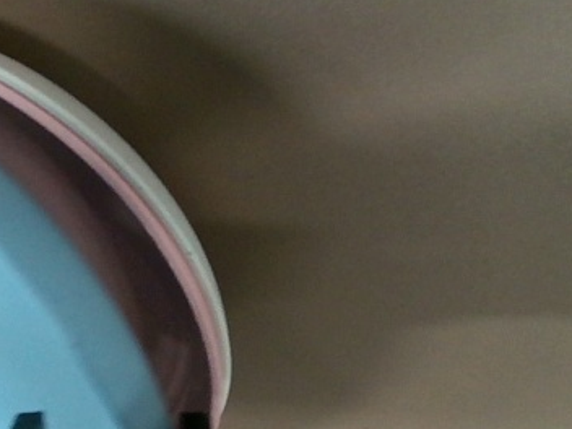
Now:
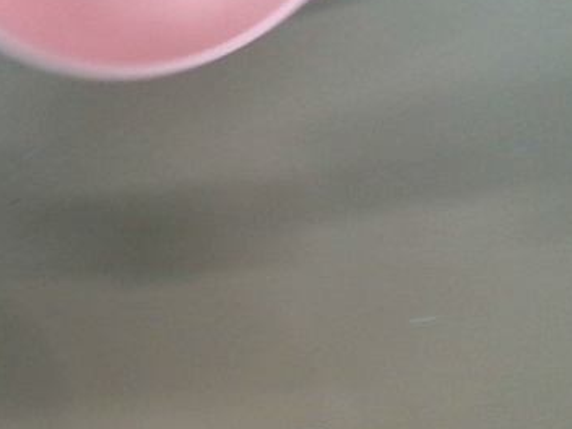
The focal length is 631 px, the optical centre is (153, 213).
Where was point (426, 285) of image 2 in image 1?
out of view
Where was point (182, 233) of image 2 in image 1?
out of view
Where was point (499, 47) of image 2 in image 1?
out of view
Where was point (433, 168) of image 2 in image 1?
out of view
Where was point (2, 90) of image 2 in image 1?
out of view
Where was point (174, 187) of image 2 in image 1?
out of view
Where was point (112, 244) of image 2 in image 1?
out of view
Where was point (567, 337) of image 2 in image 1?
out of view
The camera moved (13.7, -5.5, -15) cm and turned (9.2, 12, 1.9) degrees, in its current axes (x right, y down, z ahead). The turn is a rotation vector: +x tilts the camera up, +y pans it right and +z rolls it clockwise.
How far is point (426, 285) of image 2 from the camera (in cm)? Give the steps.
In image 1: out of view, so can't triangulate
Estimated depth ≈ 25.7 cm
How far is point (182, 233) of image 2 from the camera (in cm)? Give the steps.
In image 1: out of view, so can't triangulate
Estimated depth ≈ 26.6 cm
